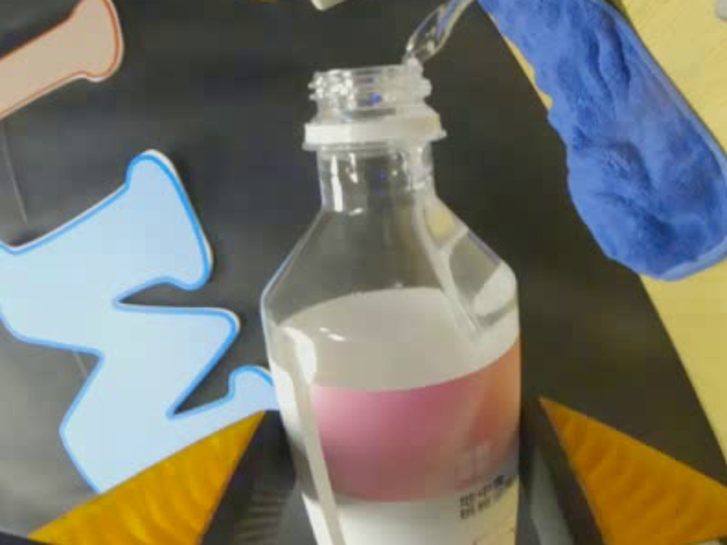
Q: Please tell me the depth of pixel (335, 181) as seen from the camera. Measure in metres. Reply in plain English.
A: That's 0.12 m.
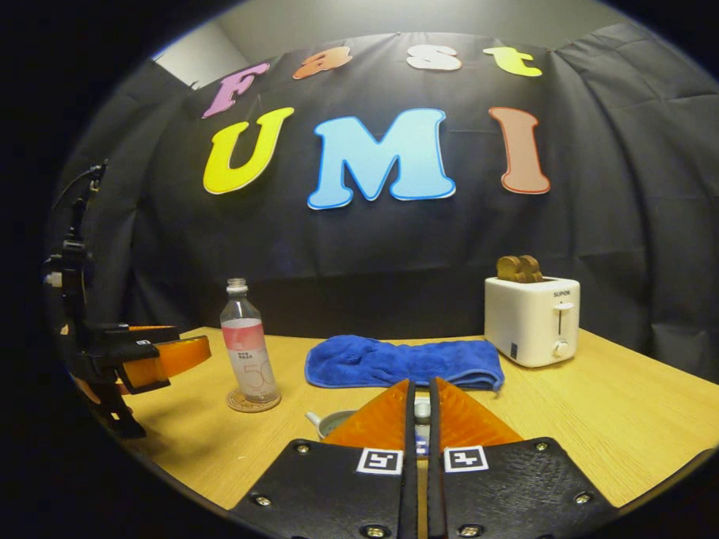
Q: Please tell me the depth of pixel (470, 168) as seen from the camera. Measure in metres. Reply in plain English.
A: That's 0.56 m.
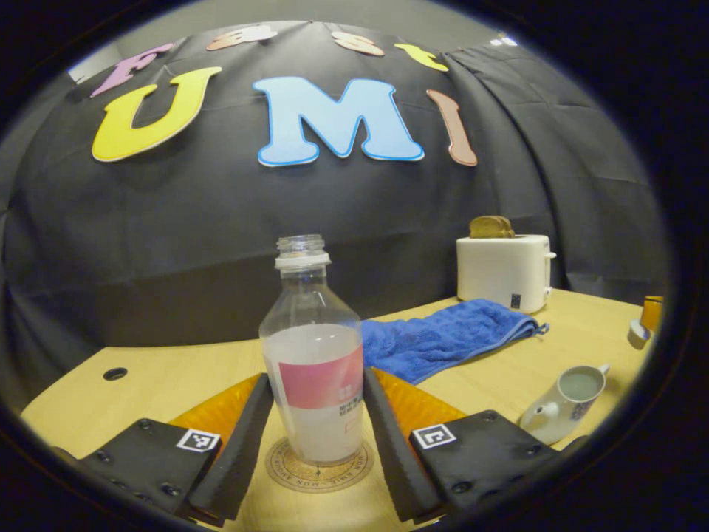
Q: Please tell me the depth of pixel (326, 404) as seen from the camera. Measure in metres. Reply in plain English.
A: That's 0.10 m.
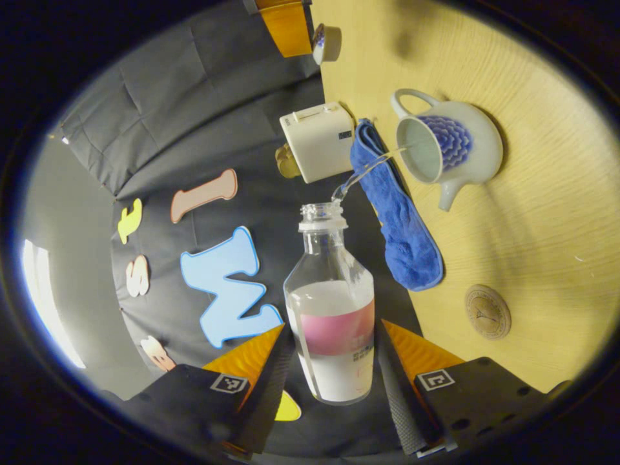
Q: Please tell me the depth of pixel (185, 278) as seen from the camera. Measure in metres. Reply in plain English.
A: That's 0.56 m.
